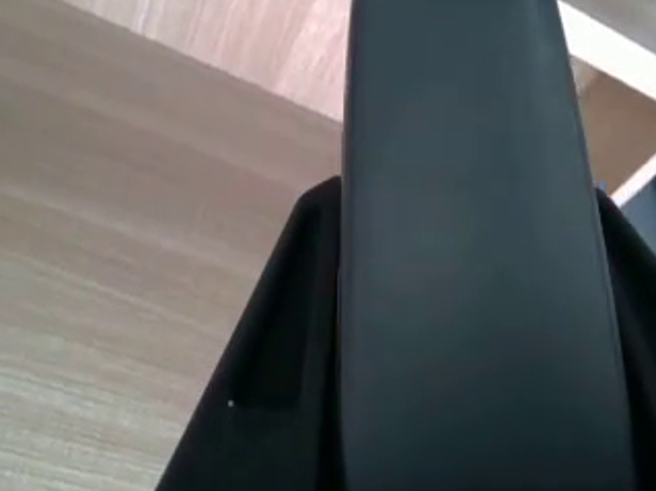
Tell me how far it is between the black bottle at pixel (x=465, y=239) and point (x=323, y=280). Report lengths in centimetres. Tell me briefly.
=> Around 2.3 cm.
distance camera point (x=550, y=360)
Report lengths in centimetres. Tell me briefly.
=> It's roughly 7.5 cm from the lens.
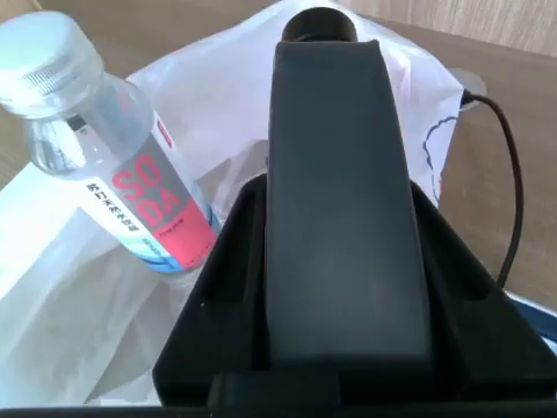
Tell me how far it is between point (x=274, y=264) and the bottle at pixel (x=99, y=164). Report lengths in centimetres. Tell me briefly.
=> Around 11.7 cm.
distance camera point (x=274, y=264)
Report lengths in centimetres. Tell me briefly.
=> It's roughly 7.8 cm from the lens.
